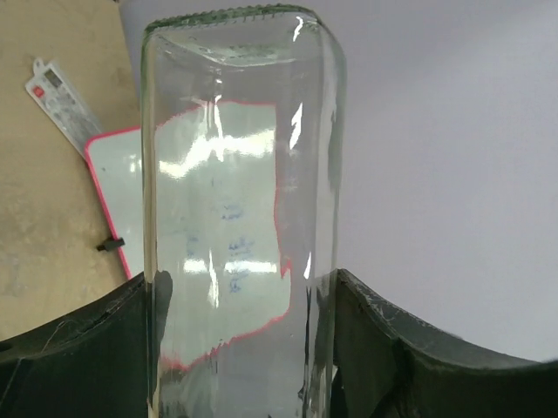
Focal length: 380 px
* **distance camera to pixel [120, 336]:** 0.095 m
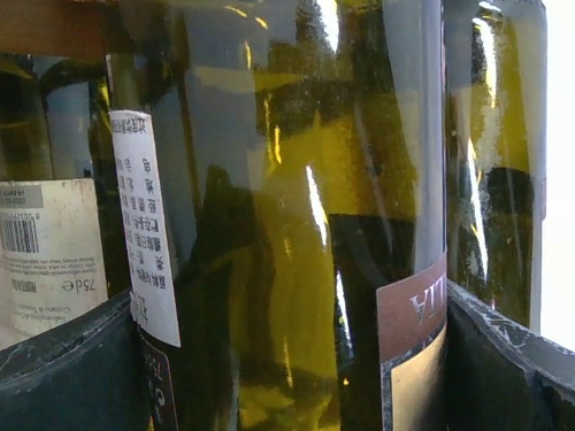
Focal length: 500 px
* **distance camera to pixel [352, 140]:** 0.087 m
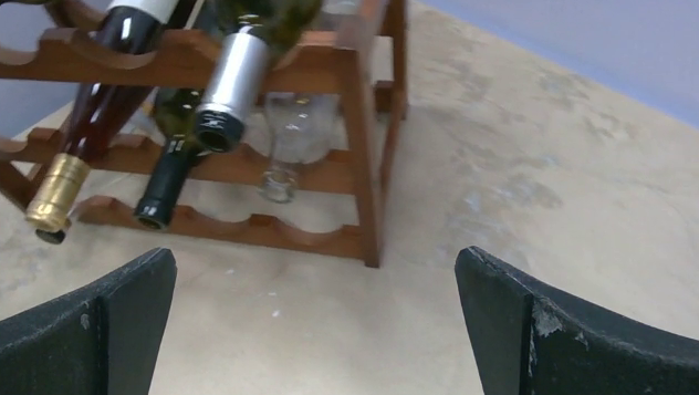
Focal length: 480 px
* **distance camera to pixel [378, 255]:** 0.468 m
